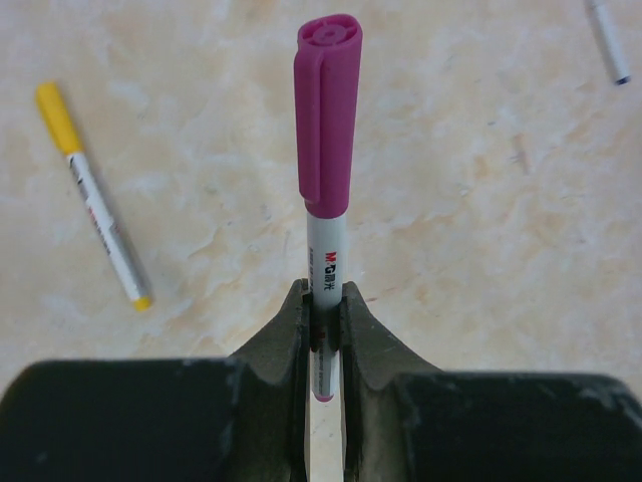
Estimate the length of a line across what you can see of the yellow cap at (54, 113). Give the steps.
Real span ≈ 4.2 cm
Edge pixels: (42, 84), (72, 153)
Apparent span = √((72 − 42)² + (153 − 84)²) = 75 px
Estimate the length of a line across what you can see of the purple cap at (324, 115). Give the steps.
Real span ≈ 1.2 cm
Edge pixels: (296, 113), (355, 118)
Apparent span = √((355 − 296)² + (118 − 113)²) = 59 px
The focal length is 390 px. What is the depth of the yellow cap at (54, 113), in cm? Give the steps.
Distance = focal length × real span / apparent span = 390 × 4.2 / 75 = 21.8 cm
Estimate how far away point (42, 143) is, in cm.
22.8
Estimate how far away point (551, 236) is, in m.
0.332
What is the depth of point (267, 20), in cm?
26.5
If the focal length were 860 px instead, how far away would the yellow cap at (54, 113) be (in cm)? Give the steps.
Distance = focal length × real span / apparent span = 860 × 4.2 / 75 = 48.2 cm
